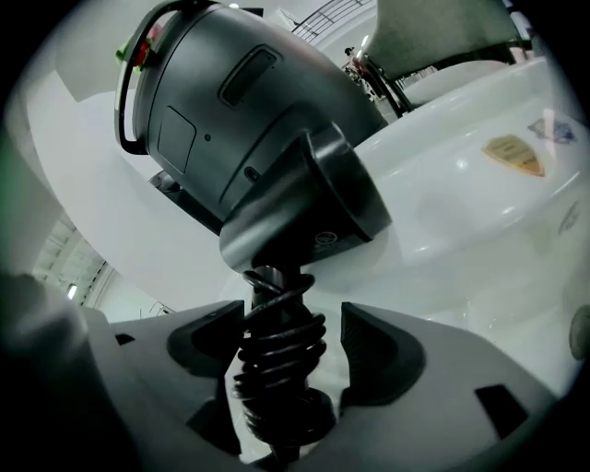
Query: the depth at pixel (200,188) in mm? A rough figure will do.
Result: 348 millimeters.
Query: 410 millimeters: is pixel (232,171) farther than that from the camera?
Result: No.
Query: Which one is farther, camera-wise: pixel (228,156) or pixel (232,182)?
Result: Pixel (232,182).
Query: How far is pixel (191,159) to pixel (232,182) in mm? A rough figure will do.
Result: 133 millimeters.
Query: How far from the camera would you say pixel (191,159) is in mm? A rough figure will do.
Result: 283 millimeters.
